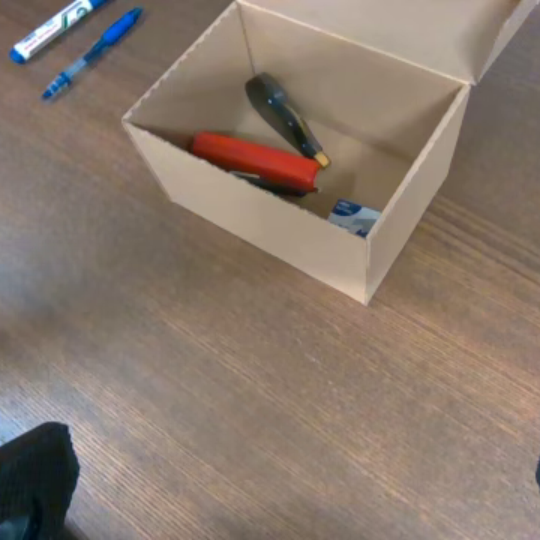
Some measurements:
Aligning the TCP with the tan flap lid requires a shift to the right.
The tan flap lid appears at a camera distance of 341mm.
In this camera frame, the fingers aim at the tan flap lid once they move up.
